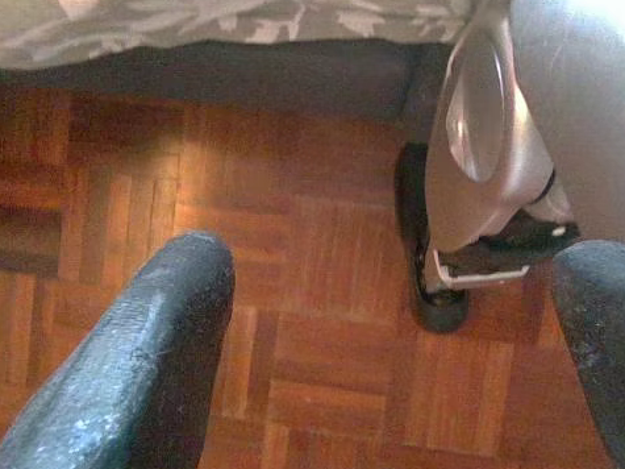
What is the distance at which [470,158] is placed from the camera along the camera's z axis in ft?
0.81

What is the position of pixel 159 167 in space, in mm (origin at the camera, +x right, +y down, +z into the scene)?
(-182, -80, 651)

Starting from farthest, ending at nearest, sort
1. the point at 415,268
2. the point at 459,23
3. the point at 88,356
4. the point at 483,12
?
the point at 415,268, the point at 459,23, the point at 483,12, the point at 88,356

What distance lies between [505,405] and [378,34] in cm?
48.8

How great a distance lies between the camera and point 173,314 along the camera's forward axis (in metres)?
0.07

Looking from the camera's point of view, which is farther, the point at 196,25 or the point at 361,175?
the point at 361,175

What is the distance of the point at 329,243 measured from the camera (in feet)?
2.06

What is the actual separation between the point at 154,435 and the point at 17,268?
70.4 cm

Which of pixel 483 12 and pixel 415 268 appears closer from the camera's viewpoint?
pixel 483 12

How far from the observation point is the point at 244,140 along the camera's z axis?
24.97 inches

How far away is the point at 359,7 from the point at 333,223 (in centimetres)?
37.1

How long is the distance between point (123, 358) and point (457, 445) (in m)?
0.64

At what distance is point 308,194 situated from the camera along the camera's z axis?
0.63m

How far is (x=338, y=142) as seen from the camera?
0.62 m

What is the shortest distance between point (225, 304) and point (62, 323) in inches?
25.57

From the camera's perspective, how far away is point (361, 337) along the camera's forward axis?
0.63 metres

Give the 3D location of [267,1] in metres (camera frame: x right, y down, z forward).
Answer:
(-0.023, -0.118, 0.271)

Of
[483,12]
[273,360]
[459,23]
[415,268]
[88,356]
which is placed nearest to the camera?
[88,356]

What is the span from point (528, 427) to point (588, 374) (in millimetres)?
603

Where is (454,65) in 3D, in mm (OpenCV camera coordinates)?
(71, -86, 263)

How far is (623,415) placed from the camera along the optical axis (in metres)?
0.07

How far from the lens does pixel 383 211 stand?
620mm

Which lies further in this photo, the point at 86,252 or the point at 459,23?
the point at 86,252
